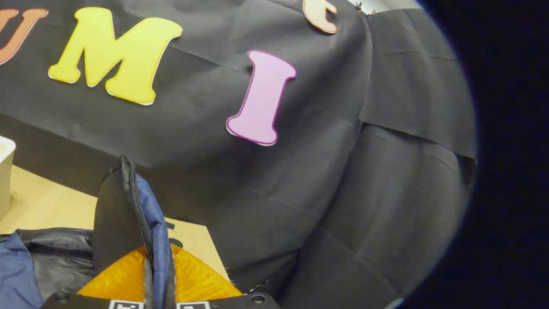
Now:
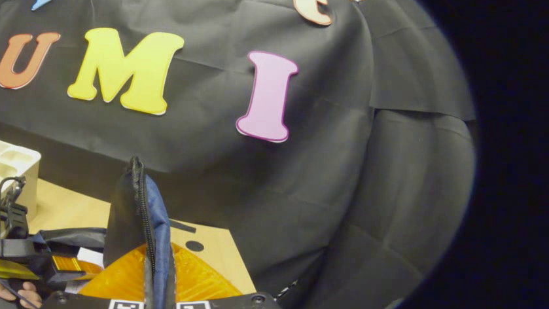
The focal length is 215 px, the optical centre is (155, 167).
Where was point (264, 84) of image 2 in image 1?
[259, 84]
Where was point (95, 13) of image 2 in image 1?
out of view
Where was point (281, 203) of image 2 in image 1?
[260, 204]
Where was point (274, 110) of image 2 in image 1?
[266, 112]
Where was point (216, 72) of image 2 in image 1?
[211, 67]
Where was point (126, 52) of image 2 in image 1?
[118, 35]
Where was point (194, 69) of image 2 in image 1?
[189, 60]
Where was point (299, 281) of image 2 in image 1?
[271, 280]
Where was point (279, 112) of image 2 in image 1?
[271, 116]
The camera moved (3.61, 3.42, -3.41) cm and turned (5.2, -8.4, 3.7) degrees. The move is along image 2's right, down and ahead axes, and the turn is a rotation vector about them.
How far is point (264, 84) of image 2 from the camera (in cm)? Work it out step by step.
In image 1: (259, 84)
Lens distortion: too large to triangulate
Estimated depth: about 51.0 cm
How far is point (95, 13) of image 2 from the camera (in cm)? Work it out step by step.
In image 1: out of view, so can't triangulate
Estimated depth: about 58.8 cm
